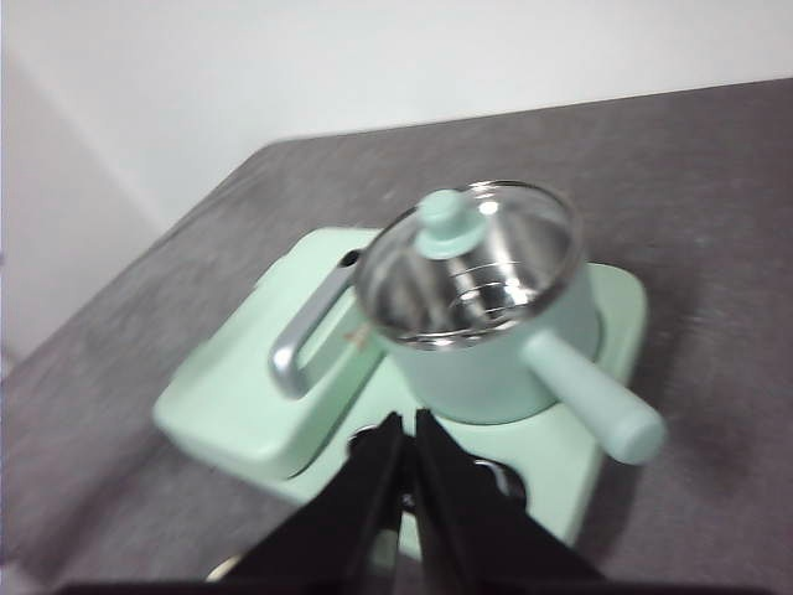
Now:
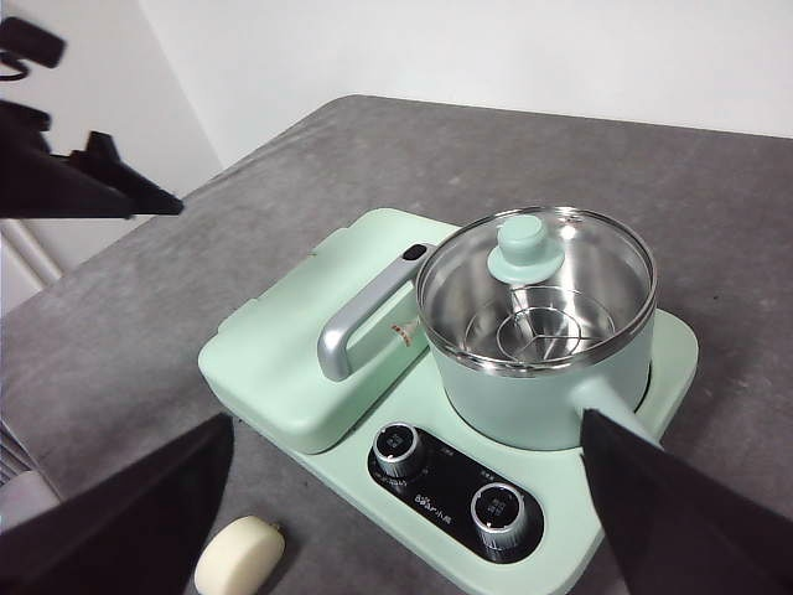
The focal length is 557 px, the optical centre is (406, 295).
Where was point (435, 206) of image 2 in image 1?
[375, 222]
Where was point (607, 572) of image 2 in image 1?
[604, 529]
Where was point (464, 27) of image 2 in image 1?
[368, 52]
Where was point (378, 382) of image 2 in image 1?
[340, 393]
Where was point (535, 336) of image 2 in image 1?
[485, 312]
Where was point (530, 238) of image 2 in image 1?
[448, 210]
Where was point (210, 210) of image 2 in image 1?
[153, 274]
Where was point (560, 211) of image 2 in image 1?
[476, 188]
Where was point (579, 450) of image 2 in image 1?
[547, 412]
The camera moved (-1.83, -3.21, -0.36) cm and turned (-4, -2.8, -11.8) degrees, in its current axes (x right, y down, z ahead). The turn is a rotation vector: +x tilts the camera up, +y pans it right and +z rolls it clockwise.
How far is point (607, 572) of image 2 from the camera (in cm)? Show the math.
Same point in image 1: (604, 529)
Lens distortion: small
Without the rotation = (604, 529) rotated by (4, 2.8, 11.8) degrees = (581, 526)
Shift in y = 526 - 572 = -46 px
Pixels from centre = 526 - 295 = 231 px
Depth = (focal length * move down - pixels from centre * move ahead) / shift = (557 * (-3.21) - 231 * (-0.36)) / (-46) = (-1787.97 - (-83.16)) / (-46) = -1704.81 / (-46) = 37.1 cm
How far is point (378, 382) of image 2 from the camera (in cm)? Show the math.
Same point in image 1: (340, 393)
Lens distortion: small
Without the rotation = (340, 393) rotated by (4, 2.8, 11.8) degrees = (353, 341)
Shift in y = 341 - 382 = -41 px
Pixels from centre = 341 - 295 = 46 px
Depth = (focal length * move down - pixels from centre * move ahead) / shift = (557 * (-3.21) - 46 * (-0.36)) / (-41) = (-1787.97 - (-16.56)) / (-41) = -1771.41 / (-41) = 43.2 cm
